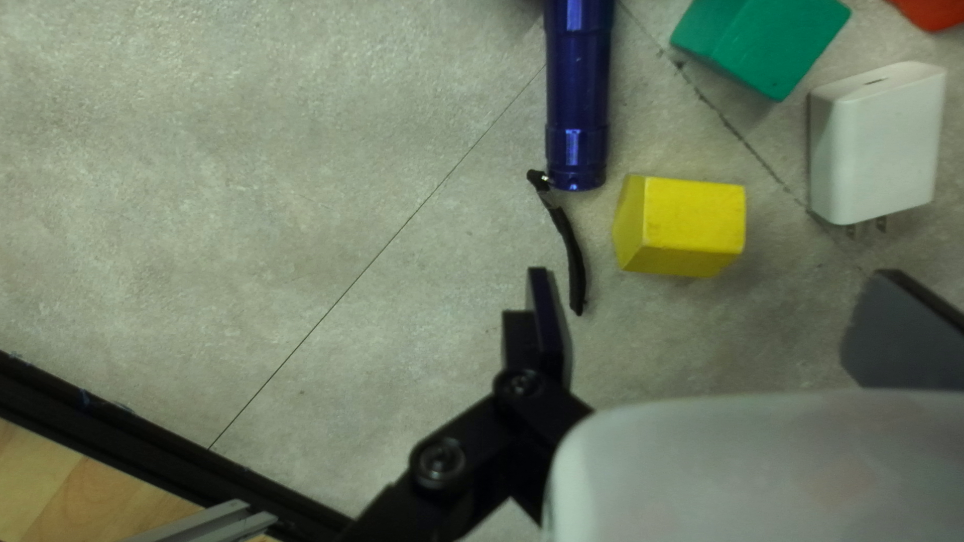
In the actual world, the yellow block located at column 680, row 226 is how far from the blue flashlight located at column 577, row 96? It's about 6.3 cm.
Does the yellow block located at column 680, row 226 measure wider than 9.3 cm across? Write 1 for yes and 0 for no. 0
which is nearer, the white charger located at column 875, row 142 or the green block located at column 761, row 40 The green block is closer.
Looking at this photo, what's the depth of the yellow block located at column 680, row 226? Looks like 20.4 cm.
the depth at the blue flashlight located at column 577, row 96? Looks like 19.2 cm.
